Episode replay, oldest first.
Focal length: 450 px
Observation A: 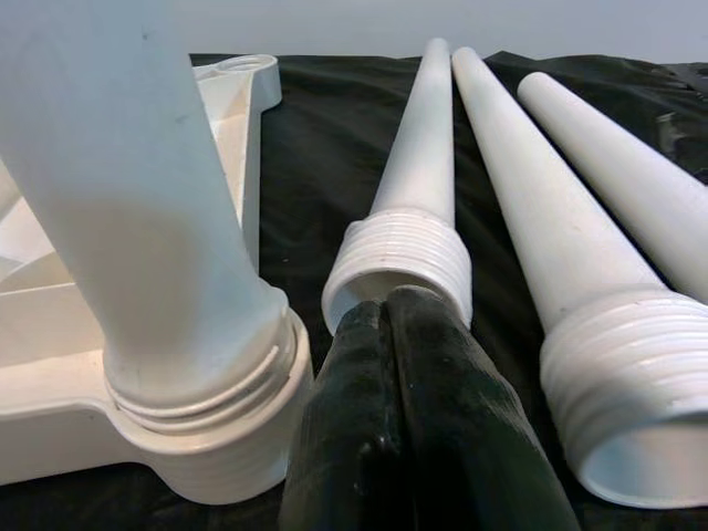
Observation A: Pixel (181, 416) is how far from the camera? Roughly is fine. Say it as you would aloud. ten centimetres
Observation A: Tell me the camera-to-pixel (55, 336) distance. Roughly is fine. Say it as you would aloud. thirteen centimetres
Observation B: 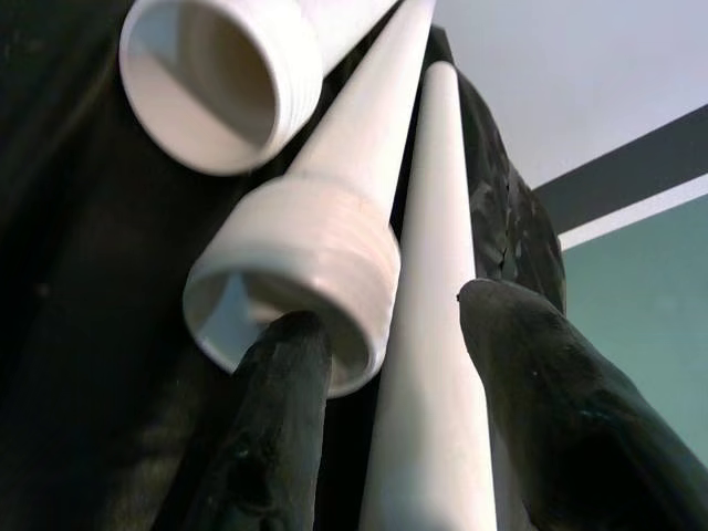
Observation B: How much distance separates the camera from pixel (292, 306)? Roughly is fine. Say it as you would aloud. ten centimetres
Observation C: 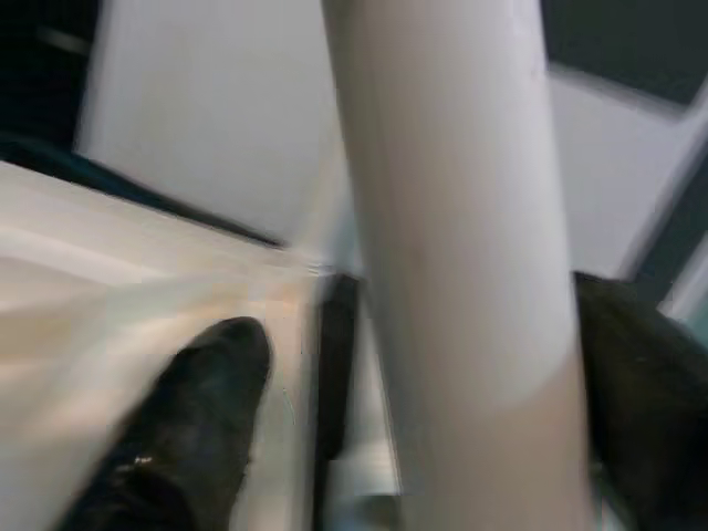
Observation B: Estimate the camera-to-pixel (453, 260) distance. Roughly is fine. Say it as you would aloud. fifteen centimetres
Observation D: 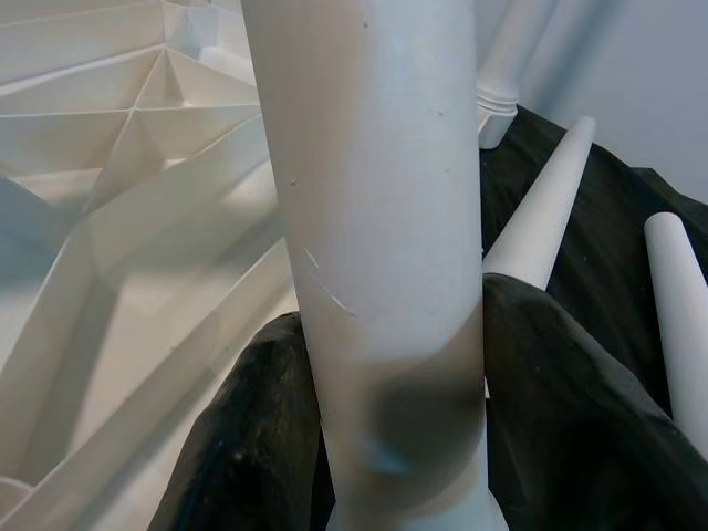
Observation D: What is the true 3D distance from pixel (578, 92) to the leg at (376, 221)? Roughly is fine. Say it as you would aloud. fifty-eight centimetres
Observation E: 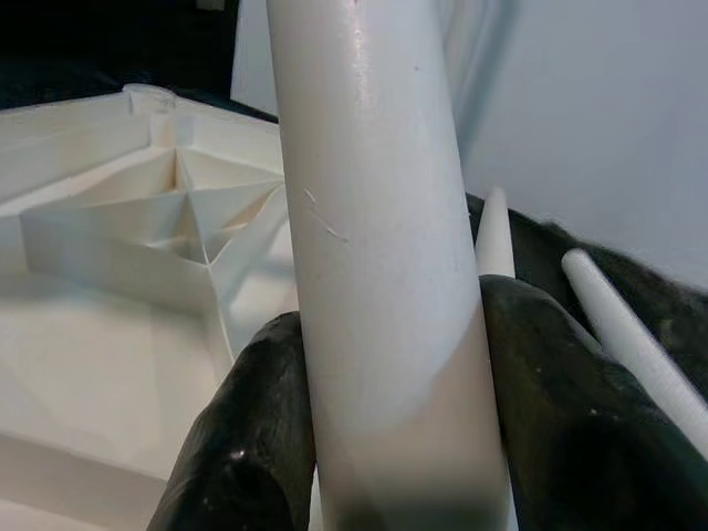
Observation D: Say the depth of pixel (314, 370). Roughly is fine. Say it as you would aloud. eight centimetres
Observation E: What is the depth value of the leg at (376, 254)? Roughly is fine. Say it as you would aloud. seven centimetres
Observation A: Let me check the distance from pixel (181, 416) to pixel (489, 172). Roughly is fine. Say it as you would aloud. twenty-one centimetres
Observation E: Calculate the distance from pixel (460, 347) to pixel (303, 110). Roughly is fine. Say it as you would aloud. five centimetres
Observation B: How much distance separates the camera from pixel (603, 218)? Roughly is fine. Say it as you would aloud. sixty-two centimetres
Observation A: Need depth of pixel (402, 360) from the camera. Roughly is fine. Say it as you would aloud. seven centimetres
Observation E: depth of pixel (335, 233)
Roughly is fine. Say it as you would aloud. eight centimetres
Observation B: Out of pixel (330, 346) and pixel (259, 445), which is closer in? pixel (259, 445)
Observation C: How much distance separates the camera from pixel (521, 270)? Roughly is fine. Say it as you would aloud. seven centimetres
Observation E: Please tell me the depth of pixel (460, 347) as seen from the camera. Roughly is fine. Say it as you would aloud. seven centimetres
